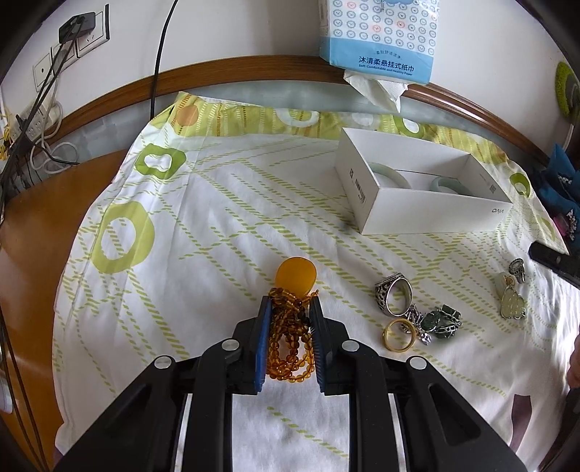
For this image, determine the depth of pixel (434, 172).

Looks like 224 mm.

What distance is there between pixel (161, 184) and pixel (434, 172)?

Just about 306 mm.

Which one is closer up, pixel (400, 303) or pixel (161, 184)?

Pixel (400, 303) is nearer.

i need the depth for pixel (121, 374)

85 mm from the camera.

Quick sanity check: pixel (246, 351) more than 33 mm out from the camera? (yes/no)

Yes

What's the camera depth reading for pixel (355, 139)?

That's 191 mm.

